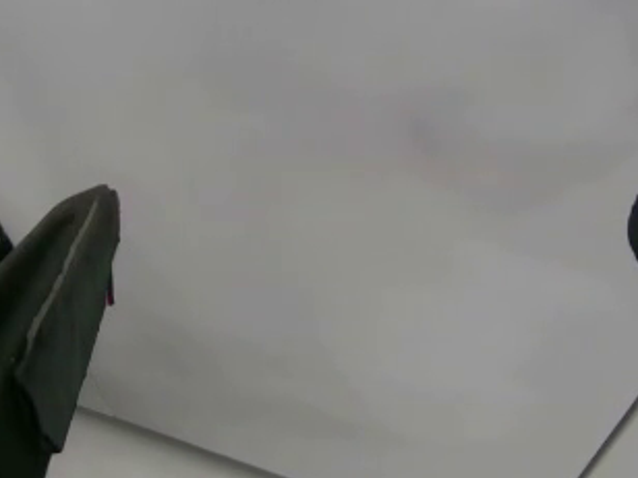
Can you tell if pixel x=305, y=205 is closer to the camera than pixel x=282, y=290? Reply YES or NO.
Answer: YES
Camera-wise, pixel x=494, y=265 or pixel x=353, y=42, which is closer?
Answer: pixel x=353, y=42
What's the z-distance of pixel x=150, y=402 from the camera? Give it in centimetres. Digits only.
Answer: 61.1
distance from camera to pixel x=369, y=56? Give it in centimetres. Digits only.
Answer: 25.9
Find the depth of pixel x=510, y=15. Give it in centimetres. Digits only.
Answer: 22.6
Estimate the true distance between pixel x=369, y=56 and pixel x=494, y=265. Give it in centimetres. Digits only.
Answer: 12.2
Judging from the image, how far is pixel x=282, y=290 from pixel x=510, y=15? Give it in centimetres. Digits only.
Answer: 22.1
